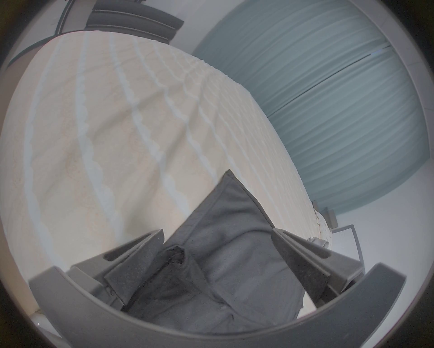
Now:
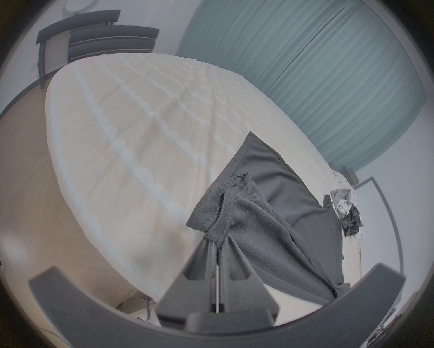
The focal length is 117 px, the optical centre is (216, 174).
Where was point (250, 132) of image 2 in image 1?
[229, 171]
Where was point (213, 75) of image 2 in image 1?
[215, 83]
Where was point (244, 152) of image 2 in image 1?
[203, 209]
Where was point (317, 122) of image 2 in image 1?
[312, 158]
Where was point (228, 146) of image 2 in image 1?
[181, 197]
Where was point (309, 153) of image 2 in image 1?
[296, 194]
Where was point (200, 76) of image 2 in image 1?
[195, 80]
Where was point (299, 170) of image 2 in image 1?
[279, 222]
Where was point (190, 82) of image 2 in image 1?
[176, 84]
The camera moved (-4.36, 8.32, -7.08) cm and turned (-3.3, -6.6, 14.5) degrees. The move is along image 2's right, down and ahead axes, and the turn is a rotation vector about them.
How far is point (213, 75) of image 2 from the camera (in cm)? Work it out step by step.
In image 1: (215, 83)
Lens distortion: too large to triangulate
Depth by eye ≈ 48.1 cm
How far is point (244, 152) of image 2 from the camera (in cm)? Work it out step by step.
In image 1: (203, 209)
Lens distortion: small
With the camera's turn undone = (203, 209) rotated by (3.3, 6.6, -14.5) degrees = (225, 202)
Parallax in y = 202 - 152 = 50 px
Pixels from centre = 202 - 174 = 28 px
Depth = (focal length × move down - pixels from centre × move ahead) / parallax = (117 × 8.32 - 28 × (-7.08)) / 50 = (973.44 - (-198.24)) / 50 = 1171.68 / 50 = 23.4 cm
